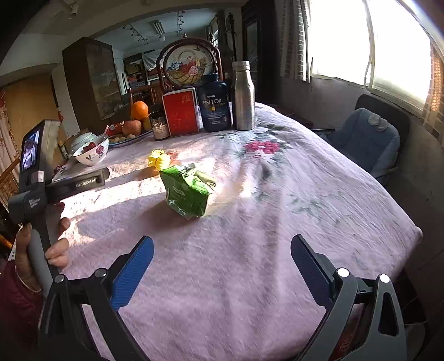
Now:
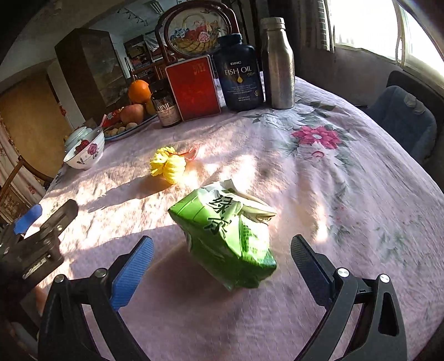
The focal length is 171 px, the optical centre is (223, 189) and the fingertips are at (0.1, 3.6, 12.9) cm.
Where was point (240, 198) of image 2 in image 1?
[197, 171]
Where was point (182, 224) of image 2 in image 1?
[164, 178]
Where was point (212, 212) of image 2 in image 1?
[180, 170]
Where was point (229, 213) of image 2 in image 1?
[188, 172]
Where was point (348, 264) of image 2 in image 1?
[263, 210]
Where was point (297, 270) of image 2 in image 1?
[227, 210]
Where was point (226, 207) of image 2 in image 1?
[188, 170]
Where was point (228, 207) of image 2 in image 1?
[189, 170]
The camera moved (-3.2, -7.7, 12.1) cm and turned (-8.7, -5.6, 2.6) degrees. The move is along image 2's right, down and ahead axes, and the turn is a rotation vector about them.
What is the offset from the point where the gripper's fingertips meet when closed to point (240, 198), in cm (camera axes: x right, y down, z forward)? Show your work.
Match in image 1: (197, 171)
Lens distortion: small
With the camera's turn undone = (197, 171) rotated by (8.7, 5.6, -2.6) degrees = (212, 145)
Shift in y = 145 - 198 = -53 px
Pixels from centre = 145 - 189 = -44 px
Depth = (focal length * move down - pixels from centre * move ahead) / shift = (171 * (-7.7) - (-44) * 12.1) / (-53) = (-1316.7 - (-532.4)) / (-53) = -784.3 / (-53) = 14.8 cm
Right of the camera = (x - centre x) * depth / focal length = (240 - 223) * 14.8 / 171 = 1.5 cm
Down from the camera = (y - centre y) * depth / focal length = (198 - 189) * 14.8 / 171 = 0.8 cm
Offset = (right, down, depth) - fingertips = (1.5, 0.8, 14.8) - (0.1, 3.6, 12.9) = (1.4, -2.8, 1.9) cm
Would closing now pinch that exact spot? no
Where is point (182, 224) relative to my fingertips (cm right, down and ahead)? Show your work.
Match in image 1: (164, 178)
Lens distortion: small
With the camera's turn undone = (164, 178) rotated by (8.7, 5.6, -2.6) degrees = (180, 154)
Shift in y = 154 - 224 = -70 px
Pixels from centre = 154 - 189 = -35 px
Depth = (focal length * move down - pixels from centre * move ahead) / shift = (171 * (-7.7) - (-35) * 12.1) / (-70) = (-1316.7 - (-423.5)) / (-70) = -893.2 / (-70) = 12.8 cm
Right of the camera ≈ -3.1 cm
Down from the camera ≈ 2.8 cm
Offset = (right, down, depth) - fingertips = (-3.1, 2.8, 12.8) - (0.1, 3.6, 12.9) = (-3.2, -0.8, -0.1) cm
Would closing now pinch that exact spot? maybe
